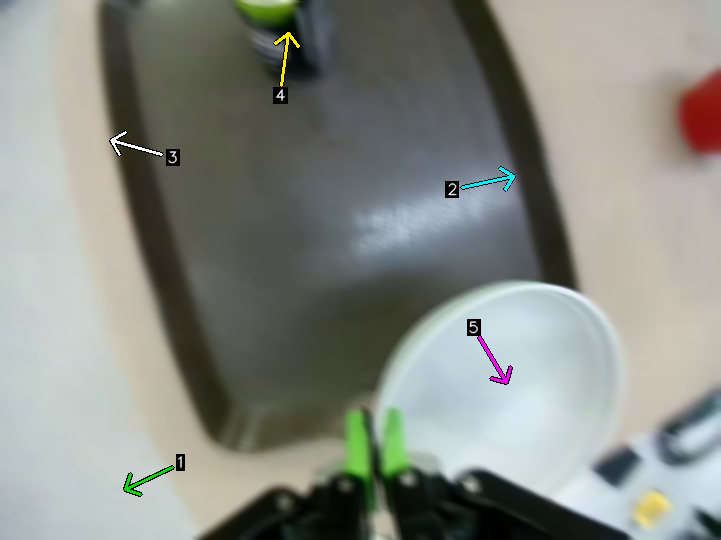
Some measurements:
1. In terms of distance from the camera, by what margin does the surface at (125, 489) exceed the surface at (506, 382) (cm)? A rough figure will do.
11 cm
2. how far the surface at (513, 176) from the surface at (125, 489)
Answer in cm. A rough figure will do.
40 cm
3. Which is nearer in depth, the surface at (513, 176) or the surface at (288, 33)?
the surface at (288, 33)
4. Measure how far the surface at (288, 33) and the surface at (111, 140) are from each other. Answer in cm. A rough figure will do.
15 cm
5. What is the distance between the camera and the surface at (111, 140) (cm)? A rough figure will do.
24 cm
